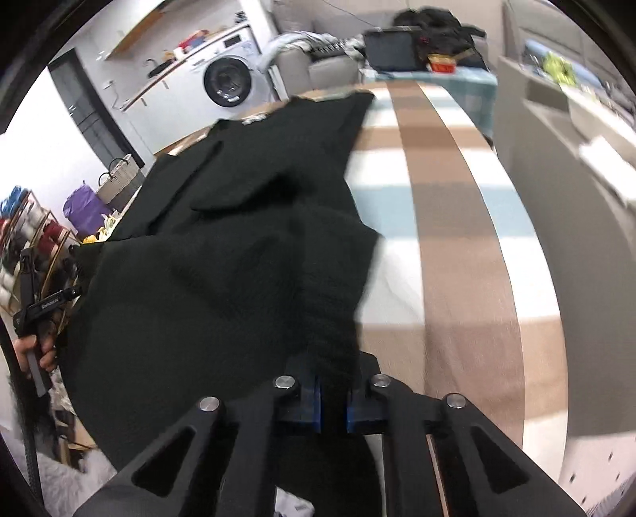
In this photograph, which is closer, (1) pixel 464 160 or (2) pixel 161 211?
(1) pixel 464 160

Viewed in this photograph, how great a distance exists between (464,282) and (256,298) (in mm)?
157

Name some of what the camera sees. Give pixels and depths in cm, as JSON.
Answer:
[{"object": "black sweater", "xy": [239, 259], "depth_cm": 19.6}, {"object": "small white neck label", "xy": [254, 119], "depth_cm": 44.0}]

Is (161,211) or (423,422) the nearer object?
(423,422)

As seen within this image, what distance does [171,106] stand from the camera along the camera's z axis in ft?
5.984

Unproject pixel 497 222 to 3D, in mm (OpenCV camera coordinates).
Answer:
(152, -47, 177)

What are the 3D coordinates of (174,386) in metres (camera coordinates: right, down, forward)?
(-0.128, 0.093, 0.157)

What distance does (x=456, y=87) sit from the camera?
72.3cm

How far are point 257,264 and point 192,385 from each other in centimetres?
11.4

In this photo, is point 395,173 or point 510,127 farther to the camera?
point 510,127

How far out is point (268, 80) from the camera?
158.7 cm

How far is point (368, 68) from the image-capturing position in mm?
870

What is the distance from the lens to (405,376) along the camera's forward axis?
14.0 centimetres

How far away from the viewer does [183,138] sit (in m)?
2.248

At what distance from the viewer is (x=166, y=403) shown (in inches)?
5.89

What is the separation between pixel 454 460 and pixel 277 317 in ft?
0.485

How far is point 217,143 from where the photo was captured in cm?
39.4

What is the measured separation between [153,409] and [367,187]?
297 millimetres
